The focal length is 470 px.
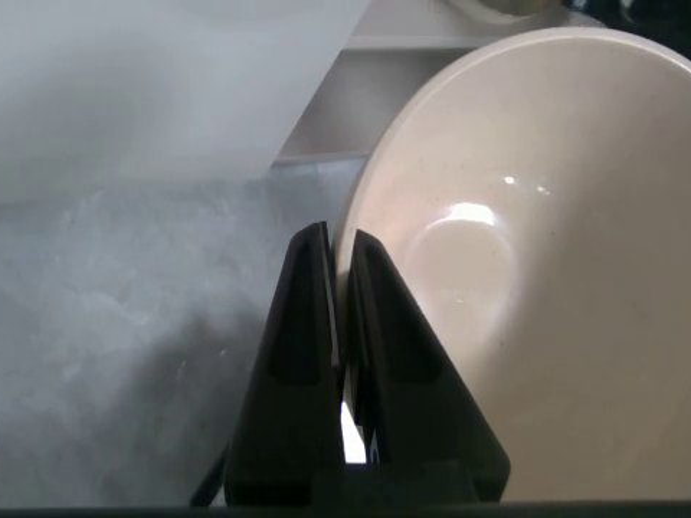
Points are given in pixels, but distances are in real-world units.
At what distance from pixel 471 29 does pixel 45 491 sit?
78.9 cm

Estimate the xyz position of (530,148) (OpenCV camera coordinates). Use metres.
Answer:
(0.062, -0.037, 0.164)

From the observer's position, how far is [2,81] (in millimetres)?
301

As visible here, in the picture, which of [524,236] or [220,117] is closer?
[524,236]

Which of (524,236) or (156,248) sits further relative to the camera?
(156,248)

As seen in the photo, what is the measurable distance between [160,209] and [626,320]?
688mm

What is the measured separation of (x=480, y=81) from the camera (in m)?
0.131

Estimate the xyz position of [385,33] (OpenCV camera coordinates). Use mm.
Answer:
(35, -205, 433)

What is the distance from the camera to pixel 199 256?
0.739 m

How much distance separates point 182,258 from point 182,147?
0.260 metres

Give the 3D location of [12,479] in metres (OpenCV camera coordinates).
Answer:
(-0.462, 0.307, 0.599)

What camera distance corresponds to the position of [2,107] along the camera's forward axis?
0.335m

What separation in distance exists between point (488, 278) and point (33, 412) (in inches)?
27.35

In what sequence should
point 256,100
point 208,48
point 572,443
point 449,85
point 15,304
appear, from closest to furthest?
point 449,85 < point 572,443 < point 208,48 < point 256,100 < point 15,304

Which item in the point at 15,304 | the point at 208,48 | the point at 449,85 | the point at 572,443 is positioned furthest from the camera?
the point at 15,304

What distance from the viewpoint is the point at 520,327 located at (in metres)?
0.180

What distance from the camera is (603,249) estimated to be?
0.177 meters

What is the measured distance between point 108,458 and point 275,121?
537mm

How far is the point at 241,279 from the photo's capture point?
2.491 feet

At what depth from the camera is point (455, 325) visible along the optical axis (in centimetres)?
17.6

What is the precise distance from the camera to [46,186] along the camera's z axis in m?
0.532

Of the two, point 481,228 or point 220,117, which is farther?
point 220,117
